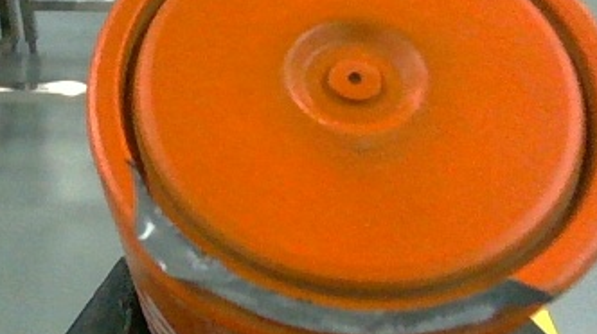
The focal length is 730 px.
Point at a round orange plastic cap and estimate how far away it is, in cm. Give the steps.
Position in the image: (360, 112)
Edges: (137, 55), (579, 165)
Size in pixels = sqrt((579 - 137)^2 + (165 - 55)^2) = 455 px
Actual size ≈ 4.0 cm
Distance from the camera = focal length * actual size / size in pixels = 730 * 4.0 / 455 = 6.4 cm
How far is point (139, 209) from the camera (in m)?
0.062
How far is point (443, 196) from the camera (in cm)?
6.2
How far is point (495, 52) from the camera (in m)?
0.065
